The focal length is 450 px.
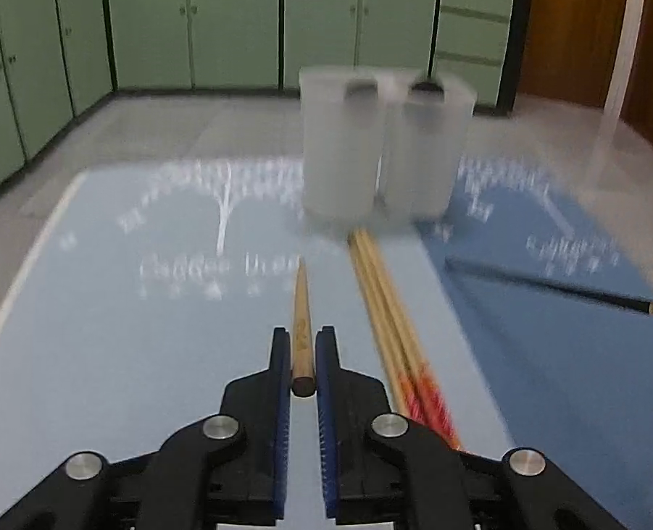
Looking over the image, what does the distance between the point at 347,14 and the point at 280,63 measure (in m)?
0.41

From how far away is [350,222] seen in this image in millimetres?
407

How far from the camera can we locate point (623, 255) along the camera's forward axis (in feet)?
1.27

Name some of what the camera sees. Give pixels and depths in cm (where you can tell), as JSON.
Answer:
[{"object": "table", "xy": [99, 349], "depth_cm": 27.5}, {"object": "plain wooden chopstick", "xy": [300, 320]}]

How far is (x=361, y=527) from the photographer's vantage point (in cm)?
20.1

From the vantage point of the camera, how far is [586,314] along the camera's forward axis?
32.5cm

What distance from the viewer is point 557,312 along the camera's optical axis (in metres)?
0.33

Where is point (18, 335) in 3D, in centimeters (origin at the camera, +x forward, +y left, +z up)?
(27.1, 22.7, -5.8)

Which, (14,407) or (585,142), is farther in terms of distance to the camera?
(585,142)

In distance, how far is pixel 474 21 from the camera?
179.8cm

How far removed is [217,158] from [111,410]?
1472mm

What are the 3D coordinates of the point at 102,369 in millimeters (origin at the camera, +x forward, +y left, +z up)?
(263, 146, -72)

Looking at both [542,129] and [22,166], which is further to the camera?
[542,129]

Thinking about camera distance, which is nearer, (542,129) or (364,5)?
(364,5)

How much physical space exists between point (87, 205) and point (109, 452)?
0.917 feet

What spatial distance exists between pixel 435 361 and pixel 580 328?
132 mm

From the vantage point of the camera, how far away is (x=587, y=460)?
225 millimetres

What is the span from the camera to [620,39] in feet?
7.18
